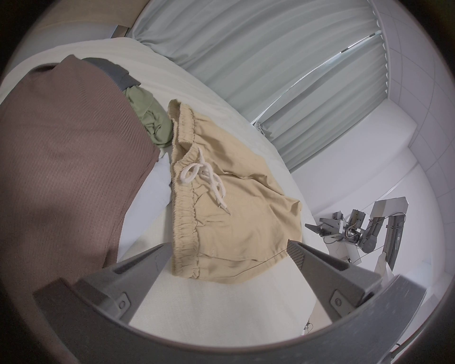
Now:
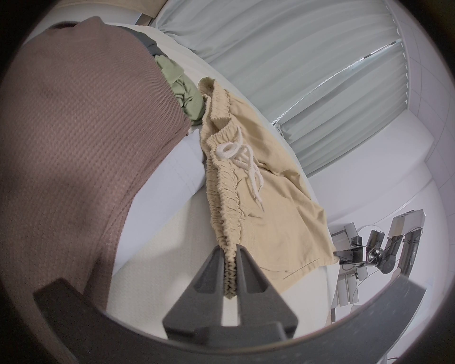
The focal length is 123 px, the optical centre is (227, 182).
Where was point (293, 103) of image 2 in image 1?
[271, 102]
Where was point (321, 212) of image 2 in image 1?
[295, 204]
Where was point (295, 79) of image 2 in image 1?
[271, 79]
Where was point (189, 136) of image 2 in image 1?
[160, 161]
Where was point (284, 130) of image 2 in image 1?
[265, 128]
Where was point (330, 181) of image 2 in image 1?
[314, 173]
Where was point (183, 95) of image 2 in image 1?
[153, 124]
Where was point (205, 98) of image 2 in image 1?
[172, 122]
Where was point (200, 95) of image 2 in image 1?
[168, 120]
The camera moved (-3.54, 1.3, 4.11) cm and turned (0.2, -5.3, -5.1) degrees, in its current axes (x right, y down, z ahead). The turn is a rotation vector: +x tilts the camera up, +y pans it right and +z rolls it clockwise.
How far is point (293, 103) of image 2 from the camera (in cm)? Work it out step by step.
In image 1: (271, 102)
Lens distortion: too large to triangulate
Depth ~ 100.6 cm
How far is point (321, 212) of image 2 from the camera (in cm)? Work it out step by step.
In image 1: (295, 204)
Lens distortion: too large to triangulate
Depth ~ 30.7 cm
